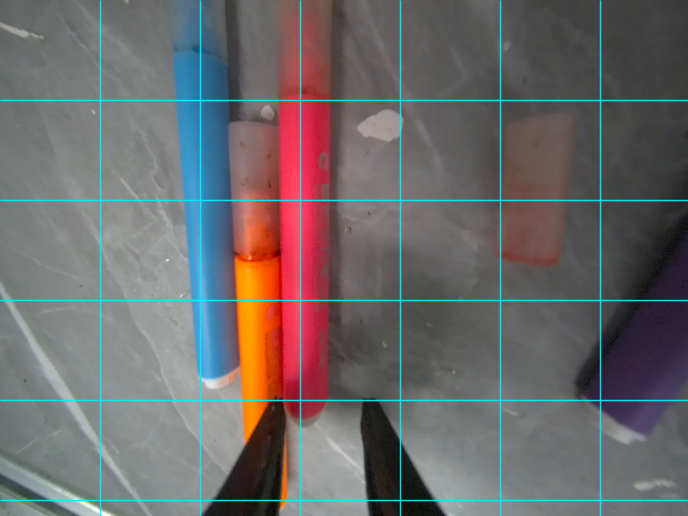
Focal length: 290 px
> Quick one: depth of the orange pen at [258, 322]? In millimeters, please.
93
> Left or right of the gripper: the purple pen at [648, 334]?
right
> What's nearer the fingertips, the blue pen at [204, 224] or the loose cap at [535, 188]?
blue pen
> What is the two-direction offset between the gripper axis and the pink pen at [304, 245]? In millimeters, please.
left 3 / up 50
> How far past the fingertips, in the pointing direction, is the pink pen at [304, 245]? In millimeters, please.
15
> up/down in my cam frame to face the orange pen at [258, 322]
up
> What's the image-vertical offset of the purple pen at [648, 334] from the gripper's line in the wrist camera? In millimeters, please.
up 31
